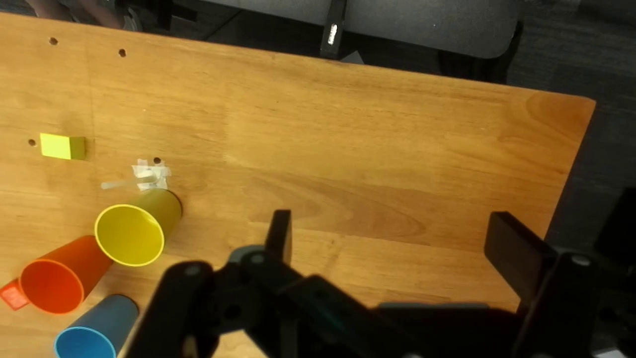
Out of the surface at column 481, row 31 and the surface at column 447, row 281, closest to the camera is the surface at column 481, row 31.
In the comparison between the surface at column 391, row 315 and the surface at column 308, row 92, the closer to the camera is the surface at column 391, row 315.
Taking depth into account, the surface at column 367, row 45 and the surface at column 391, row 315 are 106.5 cm apart.
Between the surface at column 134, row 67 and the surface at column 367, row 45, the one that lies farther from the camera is the surface at column 367, row 45.
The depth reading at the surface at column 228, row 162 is 46.7 cm.
